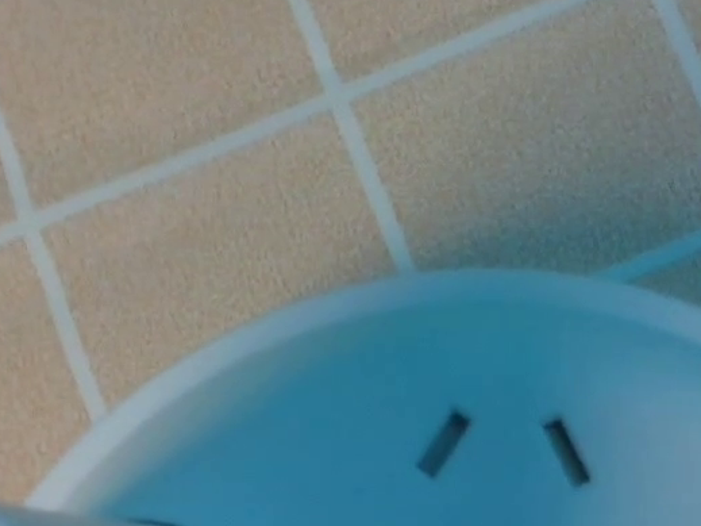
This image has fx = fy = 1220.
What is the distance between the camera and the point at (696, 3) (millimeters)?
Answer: 161 mm
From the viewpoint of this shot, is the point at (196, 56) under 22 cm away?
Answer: Yes
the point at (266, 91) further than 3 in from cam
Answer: Yes
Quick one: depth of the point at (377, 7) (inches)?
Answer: 6.7 in
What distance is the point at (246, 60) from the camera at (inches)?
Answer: 6.7 in
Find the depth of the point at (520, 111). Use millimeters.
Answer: 162 mm
